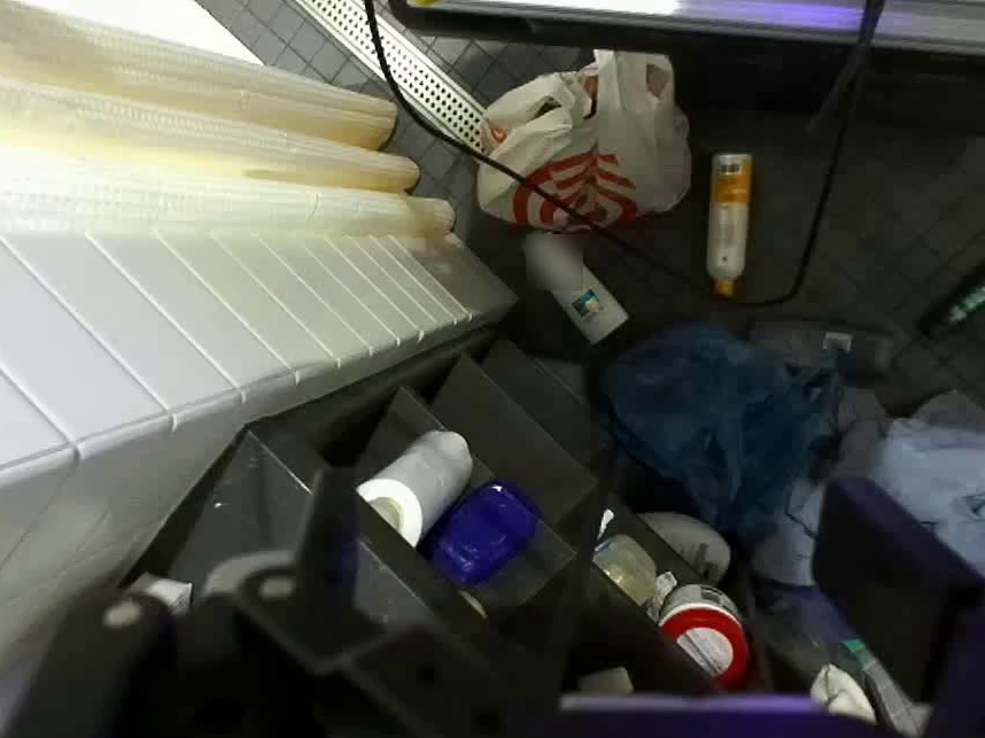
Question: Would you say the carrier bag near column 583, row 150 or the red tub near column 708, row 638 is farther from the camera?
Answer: That would be the carrier bag.

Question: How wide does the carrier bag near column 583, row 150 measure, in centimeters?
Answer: That'd be about 26.7 centimeters.

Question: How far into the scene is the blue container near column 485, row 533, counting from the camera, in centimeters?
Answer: I'd estimate 82.0 centimeters.

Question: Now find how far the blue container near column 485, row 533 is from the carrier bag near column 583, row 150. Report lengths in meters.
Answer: The distance is about 0.584 meters.

